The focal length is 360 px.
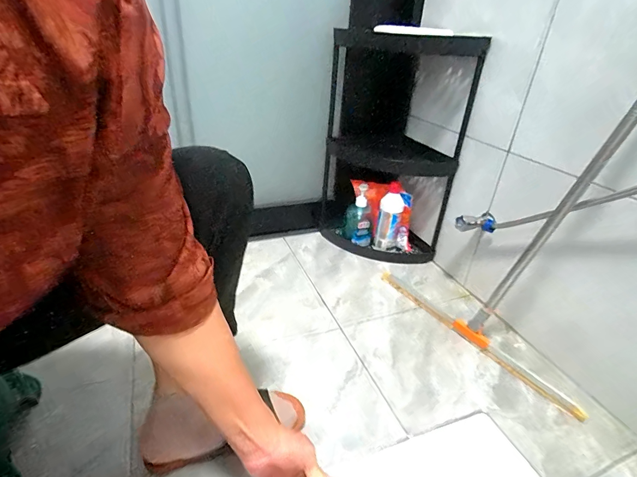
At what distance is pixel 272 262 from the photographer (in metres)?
0.95

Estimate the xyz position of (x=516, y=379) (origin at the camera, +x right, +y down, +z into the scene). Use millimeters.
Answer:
(374, 267, 679)

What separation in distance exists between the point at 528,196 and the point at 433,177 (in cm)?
29.4

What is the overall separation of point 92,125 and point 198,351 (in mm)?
231

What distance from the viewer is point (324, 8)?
0.87 metres

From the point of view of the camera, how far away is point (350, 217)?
1.03 m

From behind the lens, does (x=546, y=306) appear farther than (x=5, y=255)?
Yes

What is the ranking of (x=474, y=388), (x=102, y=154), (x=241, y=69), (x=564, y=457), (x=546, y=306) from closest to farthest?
(x=102, y=154) → (x=564, y=457) → (x=474, y=388) → (x=546, y=306) → (x=241, y=69)

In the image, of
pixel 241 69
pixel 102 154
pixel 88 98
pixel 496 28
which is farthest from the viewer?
pixel 241 69

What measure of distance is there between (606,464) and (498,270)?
0.39 meters

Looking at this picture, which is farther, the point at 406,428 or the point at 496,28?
the point at 496,28

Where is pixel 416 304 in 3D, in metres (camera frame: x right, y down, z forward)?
(0.233, 0.156, 0.852)

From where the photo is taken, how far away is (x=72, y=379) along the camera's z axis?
24.84 inches

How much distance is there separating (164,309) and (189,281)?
0.03 meters

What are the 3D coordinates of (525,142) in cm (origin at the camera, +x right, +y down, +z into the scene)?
(49.5, -22.9, 86.0)

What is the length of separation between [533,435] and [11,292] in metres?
0.71

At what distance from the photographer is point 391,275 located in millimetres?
935

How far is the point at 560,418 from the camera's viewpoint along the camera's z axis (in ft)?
2.01

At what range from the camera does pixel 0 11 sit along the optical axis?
0.16 metres

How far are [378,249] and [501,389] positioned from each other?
0.46 m

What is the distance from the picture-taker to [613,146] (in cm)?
49.9

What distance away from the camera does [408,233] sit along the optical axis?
1056 mm

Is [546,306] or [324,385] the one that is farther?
[546,306]
